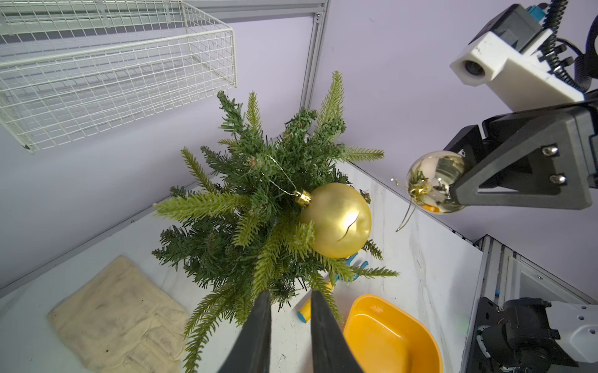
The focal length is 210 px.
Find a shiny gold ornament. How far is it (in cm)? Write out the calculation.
Location: (433, 182)
Endpoints: (434, 212), (436, 151)
Size in pixels = sqrt((436 - 434)^2 + (212 - 151)^2) = 61 px
Real size: about 5.8 cm
Distance from the camera = focal length * real size / size in pixels = 210 * 5.8 / 61 = 20.0 cm
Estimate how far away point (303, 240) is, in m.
0.152
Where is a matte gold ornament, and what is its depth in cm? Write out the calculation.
Location: (337, 219)
Endpoints: (314, 230), (369, 205)
Size in pixels = sqrt((369 - 314)^2 + (230 - 205)^2) = 60 px
Real size: about 4.6 cm
Distance from the camera = focal length * real size / size in pixels = 210 * 4.6 / 60 = 16.1 cm
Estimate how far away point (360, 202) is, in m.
0.162
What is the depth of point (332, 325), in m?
0.072
